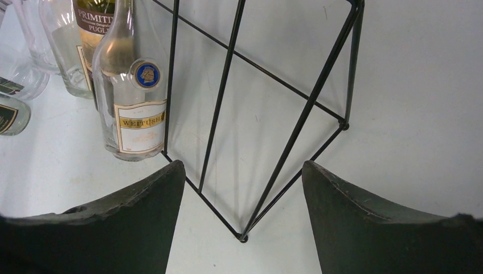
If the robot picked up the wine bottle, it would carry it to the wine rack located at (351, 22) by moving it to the right in the frame.
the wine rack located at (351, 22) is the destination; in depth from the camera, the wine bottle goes closer
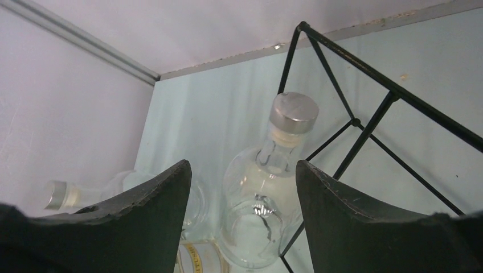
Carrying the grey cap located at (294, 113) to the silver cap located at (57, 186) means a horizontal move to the left in the frame.
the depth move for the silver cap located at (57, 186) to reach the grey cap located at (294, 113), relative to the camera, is closer
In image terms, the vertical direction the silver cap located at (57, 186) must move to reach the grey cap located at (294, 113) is up.
